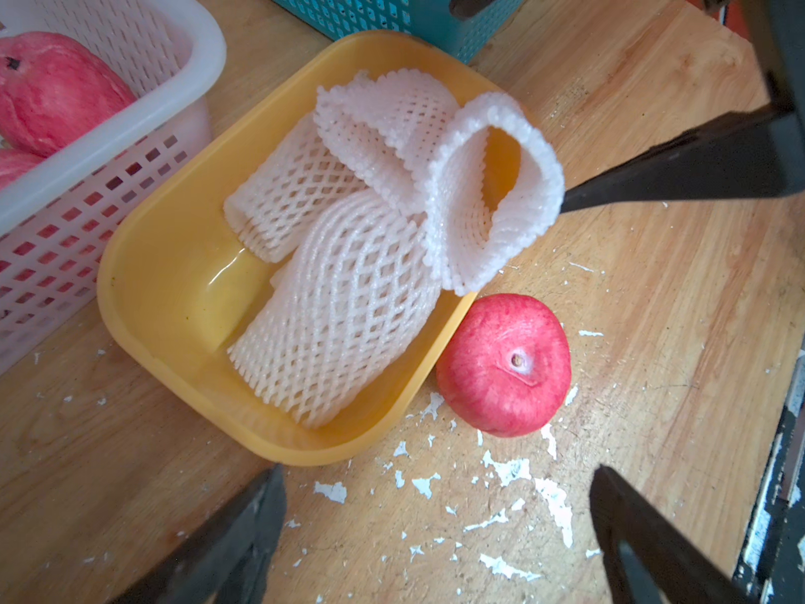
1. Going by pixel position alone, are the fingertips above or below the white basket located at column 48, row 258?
below
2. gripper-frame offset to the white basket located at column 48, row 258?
7.3 inches to the left / 1.1 inches up / 3.5 inches forward
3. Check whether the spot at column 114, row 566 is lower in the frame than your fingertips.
yes
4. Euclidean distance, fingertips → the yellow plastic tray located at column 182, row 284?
~7.8 inches
